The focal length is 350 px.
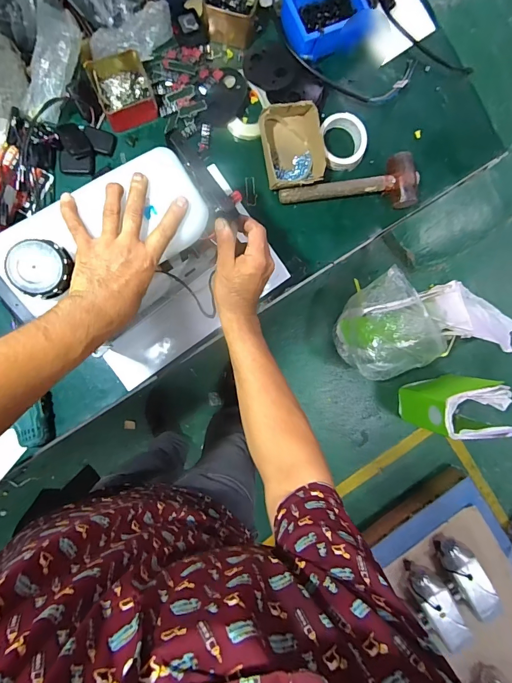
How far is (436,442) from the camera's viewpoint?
1.539m

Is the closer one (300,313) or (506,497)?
(300,313)

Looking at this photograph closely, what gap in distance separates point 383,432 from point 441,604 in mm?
643

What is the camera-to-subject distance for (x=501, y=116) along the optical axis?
4.812ft

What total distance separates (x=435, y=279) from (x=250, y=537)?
138.3 cm

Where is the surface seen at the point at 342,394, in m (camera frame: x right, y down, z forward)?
(0.371, 0.228, 1.516)

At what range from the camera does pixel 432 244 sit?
1528 mm

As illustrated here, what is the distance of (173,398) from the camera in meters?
1.388

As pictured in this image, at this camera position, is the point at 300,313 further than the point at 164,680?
Yes

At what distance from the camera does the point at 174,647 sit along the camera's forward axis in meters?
0.206

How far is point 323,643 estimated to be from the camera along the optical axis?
23.4 cm

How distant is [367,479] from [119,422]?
105.4cm

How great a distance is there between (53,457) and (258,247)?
1.247 m

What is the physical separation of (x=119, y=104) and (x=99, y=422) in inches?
43.75

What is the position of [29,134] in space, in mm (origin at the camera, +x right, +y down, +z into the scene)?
(-392, -357, 613)

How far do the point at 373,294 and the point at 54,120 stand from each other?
101.5cm

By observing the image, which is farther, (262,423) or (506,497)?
(506,497)

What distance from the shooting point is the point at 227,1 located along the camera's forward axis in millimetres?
700

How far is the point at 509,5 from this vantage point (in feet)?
4.592

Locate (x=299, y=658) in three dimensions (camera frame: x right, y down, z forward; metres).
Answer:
(0.028, 0.202, 0.227)

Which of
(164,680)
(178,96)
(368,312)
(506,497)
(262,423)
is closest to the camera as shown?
(164,680)

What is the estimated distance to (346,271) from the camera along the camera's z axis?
1475 millimetres

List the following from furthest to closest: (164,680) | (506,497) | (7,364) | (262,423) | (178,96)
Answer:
(506,497)
(178,96)
(262,423)
(7,364)
(164,680)
